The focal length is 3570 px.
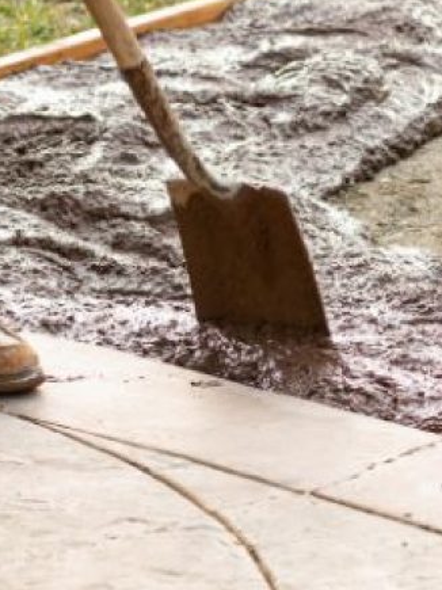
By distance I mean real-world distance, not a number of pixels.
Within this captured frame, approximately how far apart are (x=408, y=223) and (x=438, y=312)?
1266 millimetres

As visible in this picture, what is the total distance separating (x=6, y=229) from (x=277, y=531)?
263 cm

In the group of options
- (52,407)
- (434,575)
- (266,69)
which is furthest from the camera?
(266,69)

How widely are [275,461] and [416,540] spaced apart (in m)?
0.55

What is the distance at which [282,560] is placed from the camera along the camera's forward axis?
487cm

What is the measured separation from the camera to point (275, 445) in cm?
559

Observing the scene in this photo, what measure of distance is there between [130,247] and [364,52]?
211cm

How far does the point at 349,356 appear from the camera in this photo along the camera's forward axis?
6.39 meters

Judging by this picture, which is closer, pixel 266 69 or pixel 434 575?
pixel 434 575

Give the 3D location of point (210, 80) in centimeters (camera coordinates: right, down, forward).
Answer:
(-3, -55, 917)

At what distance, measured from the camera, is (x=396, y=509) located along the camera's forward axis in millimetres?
5121

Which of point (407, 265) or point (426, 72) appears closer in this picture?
point (407, 265)

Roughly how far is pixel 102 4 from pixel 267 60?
3.34m

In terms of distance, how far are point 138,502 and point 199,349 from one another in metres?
1.30

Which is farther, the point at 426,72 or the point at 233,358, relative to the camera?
the point at 426,72

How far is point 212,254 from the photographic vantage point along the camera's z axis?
6.53m

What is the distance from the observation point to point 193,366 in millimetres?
6432

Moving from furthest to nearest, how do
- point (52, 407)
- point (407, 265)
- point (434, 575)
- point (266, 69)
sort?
point (266, 69), point (407, 265), point (52, 407), point (434, 575)

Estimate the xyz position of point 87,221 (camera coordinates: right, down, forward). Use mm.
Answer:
(-290, -159, 7734)

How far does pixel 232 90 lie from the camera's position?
9056mm

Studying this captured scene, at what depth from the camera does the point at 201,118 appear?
28.7ft

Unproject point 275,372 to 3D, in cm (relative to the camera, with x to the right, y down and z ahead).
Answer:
(10, 14, 630)

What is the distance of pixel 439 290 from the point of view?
7.04 meters
